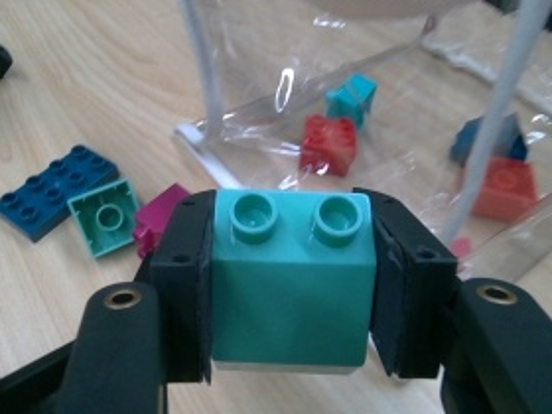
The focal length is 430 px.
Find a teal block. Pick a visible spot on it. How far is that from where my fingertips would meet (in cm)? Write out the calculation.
Where the fingertips would meet: at (283, 218), depth ≈ 11.2 cm
Teal block: at (292, 237), depth ≈ 8.4 cm
Forward = object depth - fingertip depth = 8.4 - 11.2 = -2.8 cm
Right of the fingertips ≈ 0.0 cm
Down from the fingertips ≈ 0.2 cm
Total distance = √(forward² + right² + down²) = √((-2.8)² + 0.0² + 0.2²) = 2.8 cm
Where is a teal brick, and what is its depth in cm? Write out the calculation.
Position in the image: (349, 99)
Edge pixels: (332, 91), (371, 105)
Apparent size = √((371 - 332)² + (105 - 91)²) = 41 px
Actual size ≈ 2.8 cm
Depth = focal length · actual size / apparent size = 430 · 2.8 / 41 = 29.4 cm
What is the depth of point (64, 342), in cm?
19.4
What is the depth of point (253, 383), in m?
0.185
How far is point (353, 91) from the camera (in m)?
0.279
